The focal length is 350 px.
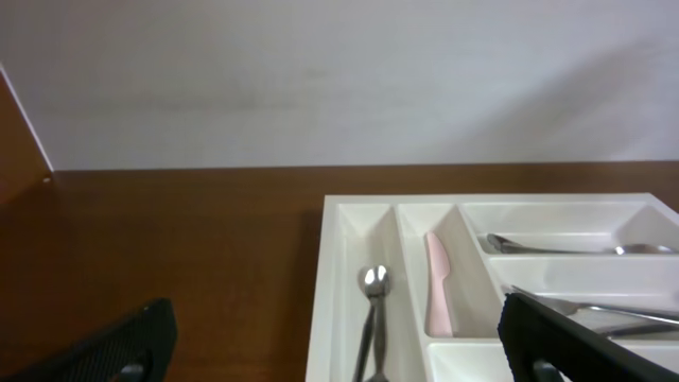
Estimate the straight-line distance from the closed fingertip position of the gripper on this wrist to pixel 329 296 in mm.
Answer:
234

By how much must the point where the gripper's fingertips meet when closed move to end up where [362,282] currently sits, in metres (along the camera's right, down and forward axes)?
(0.026, 0.071, 0.302)

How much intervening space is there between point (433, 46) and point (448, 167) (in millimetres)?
213

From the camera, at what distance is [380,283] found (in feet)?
1.260

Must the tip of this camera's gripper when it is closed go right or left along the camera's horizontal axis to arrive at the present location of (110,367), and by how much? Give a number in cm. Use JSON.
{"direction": "left", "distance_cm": 4.6}

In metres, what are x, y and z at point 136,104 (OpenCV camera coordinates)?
(-0.351, -0.150, 0.588)

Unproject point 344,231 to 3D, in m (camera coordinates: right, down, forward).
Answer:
(0.005, 0.053, 0.460)

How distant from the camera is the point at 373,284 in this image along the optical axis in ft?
1.258

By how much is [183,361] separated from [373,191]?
14.02 inches

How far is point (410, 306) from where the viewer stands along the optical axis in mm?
321

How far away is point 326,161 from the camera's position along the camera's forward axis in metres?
0.641

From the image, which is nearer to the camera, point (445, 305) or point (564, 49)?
point (445, 305)

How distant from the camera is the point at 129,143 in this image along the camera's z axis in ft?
2.057

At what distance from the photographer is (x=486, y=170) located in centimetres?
61.4

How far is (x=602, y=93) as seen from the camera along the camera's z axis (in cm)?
56.7

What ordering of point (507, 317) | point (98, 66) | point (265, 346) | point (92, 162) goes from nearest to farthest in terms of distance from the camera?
point (507, 317), point (265, 346), point (98, 66), point (92, 162)

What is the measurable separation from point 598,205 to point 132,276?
0.592 metres

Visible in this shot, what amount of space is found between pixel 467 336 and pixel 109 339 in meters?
0.333

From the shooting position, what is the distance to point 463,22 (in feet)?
1.683

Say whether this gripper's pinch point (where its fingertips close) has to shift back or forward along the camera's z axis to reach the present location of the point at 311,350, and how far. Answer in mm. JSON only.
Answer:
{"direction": "forward", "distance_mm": 180}

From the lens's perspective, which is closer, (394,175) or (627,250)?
(627,250)

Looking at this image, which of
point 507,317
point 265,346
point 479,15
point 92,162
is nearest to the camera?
point 507,317

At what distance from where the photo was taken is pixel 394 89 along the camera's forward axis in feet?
1.865

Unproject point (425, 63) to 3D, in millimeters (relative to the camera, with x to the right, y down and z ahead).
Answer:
(136, -204, 545)

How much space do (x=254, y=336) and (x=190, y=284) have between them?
11.5 cm

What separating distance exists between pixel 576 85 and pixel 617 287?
0.348 meters

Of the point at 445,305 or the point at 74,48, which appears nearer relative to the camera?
the point at 445,305
